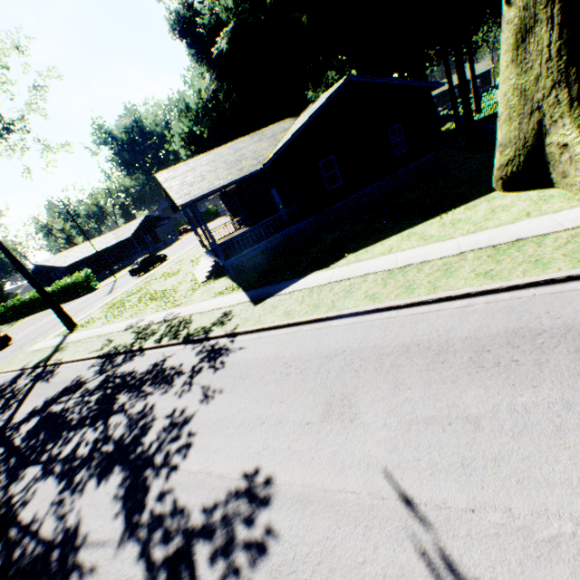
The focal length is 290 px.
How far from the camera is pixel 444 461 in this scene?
12.4 ft

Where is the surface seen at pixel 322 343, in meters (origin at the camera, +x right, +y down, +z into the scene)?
(0.80, 1.34, 7.20)

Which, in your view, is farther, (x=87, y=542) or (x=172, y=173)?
(x=172, y=173)

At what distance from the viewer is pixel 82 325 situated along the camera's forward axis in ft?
69.6

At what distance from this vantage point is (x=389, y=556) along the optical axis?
125 inches

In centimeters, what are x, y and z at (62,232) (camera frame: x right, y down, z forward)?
(-5920, -1501, 7562)

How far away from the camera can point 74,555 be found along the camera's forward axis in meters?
4.81

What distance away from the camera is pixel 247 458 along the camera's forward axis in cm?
509

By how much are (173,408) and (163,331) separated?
5.97 m

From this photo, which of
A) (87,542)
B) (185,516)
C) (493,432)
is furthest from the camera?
(87,542)

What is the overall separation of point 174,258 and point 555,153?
108 feet

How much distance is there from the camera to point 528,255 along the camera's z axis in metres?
6.73

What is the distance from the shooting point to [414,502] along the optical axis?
3521 mm

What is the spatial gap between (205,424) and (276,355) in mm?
2299

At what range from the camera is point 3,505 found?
6750 mm

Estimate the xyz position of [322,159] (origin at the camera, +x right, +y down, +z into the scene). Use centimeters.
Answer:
(176, -716, 1586)

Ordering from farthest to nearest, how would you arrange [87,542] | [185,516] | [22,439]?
1. [22,439]
2. [87,542]
3. [185,516]

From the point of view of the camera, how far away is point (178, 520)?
4.59 metres

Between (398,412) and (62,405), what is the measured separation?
1161 centimetres

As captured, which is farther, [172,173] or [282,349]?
[172,173]

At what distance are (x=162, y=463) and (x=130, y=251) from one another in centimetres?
5908

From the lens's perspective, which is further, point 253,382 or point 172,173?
point 172,173

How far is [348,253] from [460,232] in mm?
4078
